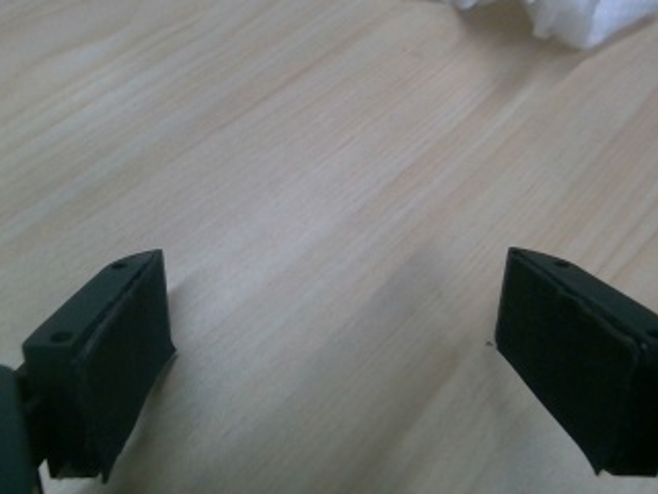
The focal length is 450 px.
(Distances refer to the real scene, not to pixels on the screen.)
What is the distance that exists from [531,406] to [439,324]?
0.096 feet

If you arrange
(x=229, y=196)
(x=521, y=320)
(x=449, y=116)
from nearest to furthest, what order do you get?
(x=521, y=320)
(x=229, y=196)
(x=449, y=116)

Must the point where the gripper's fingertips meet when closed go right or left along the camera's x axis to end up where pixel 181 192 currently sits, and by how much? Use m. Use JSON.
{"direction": "left", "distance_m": 0.039}

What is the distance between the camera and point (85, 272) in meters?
0.10

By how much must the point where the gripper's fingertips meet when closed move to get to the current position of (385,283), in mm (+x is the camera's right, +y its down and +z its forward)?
(15, 2, 6)

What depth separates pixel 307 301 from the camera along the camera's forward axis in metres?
0.11

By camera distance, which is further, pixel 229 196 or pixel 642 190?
pixel 642 190

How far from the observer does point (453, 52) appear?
16.1 centimetres

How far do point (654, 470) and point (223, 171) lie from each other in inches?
4.29

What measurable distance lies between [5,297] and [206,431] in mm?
57

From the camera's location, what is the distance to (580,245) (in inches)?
5.40

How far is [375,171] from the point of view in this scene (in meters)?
0.13

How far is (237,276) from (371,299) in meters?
0.04

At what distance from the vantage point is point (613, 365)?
0.229ft

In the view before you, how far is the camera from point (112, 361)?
0.215 ft

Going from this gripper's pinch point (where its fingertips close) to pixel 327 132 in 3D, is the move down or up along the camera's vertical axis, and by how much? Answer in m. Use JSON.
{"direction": "up", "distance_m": 0.042}

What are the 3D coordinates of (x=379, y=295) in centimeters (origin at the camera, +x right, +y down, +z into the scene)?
(1.3, 1.3, 11.8)

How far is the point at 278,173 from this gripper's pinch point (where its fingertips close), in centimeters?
3.4

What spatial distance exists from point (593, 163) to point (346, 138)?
0.08 m

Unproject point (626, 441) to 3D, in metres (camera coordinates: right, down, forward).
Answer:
(0.044, 0.029, 0.070)

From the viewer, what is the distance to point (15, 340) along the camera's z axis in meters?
0.10

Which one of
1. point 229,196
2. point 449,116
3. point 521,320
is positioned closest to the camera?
point 521,320

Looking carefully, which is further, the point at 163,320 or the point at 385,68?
the point at 385,68

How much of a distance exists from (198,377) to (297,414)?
0.02 m

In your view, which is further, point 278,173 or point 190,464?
point 278,173

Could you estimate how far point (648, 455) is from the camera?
0.07 m

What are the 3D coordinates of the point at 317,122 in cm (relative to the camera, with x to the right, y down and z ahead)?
(-0.4, -3.8, 13.6)
